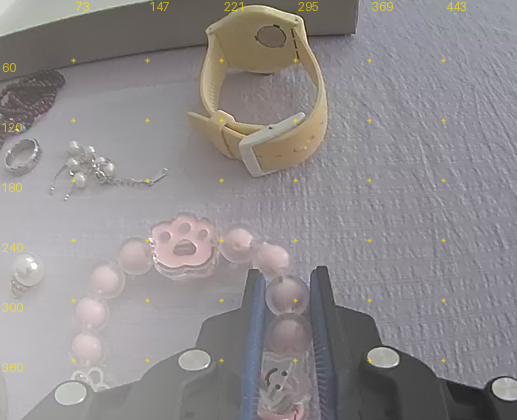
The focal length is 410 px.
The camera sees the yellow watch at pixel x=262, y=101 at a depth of 189 millimeters.
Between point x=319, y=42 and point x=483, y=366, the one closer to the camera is point x=483, y=366.
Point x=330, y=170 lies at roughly 161 millimeters from the camera.
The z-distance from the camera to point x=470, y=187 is 148 millimeters.
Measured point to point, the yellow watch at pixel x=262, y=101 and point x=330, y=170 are 53 millimeters apart.
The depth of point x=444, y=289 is 125 millimeters.
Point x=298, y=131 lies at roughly 145 millimeters from the camera.
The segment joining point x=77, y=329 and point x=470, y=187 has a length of 159 millimeters.
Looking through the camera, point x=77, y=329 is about 130 millimeters away.
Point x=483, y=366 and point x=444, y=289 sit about 30 millimeters from each other.
